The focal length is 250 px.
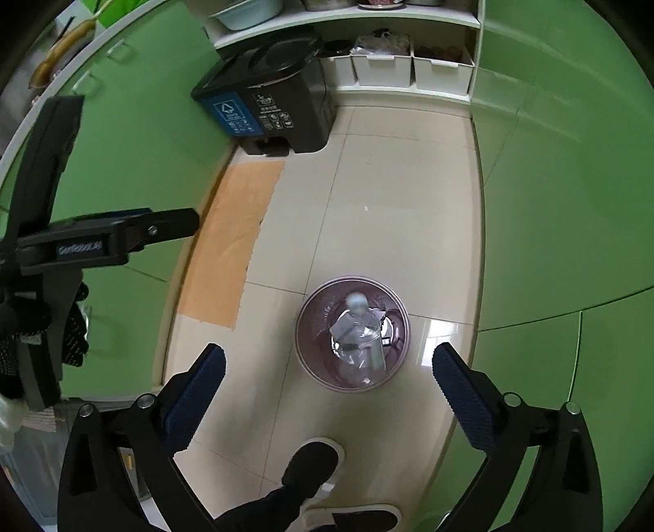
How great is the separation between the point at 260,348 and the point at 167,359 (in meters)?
0.418

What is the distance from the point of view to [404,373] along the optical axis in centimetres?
57.2

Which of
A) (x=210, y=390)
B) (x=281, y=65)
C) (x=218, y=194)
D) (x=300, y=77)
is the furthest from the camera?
(x=218, y=194)

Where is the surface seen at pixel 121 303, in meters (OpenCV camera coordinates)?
(-0.614, 0.076, 0.551)

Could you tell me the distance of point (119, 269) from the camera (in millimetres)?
534

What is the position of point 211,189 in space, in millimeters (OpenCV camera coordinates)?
(-454, -338, 847)

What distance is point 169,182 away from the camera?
648mm

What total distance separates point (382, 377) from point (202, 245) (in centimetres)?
74.0

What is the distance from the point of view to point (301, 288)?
0.691 metres

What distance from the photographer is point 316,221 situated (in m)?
0.734

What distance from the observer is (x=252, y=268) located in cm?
74.5

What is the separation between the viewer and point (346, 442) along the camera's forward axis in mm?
555

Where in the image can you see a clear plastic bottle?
(360, 327)

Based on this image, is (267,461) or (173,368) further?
(173,368)

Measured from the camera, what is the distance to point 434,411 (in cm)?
52.7

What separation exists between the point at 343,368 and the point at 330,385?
114 millimetres

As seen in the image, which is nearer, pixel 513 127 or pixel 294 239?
pixel 513 127

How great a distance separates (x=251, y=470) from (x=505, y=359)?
29.64 inches
